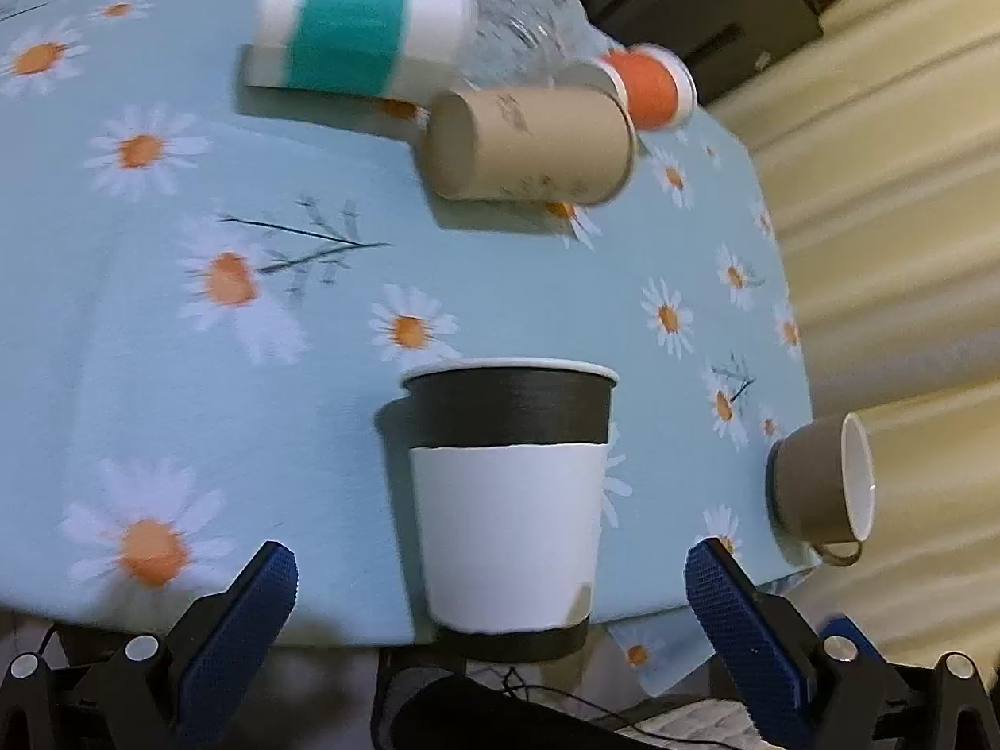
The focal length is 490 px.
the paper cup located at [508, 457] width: 5.9 cm
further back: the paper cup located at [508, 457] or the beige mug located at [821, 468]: the beige mug
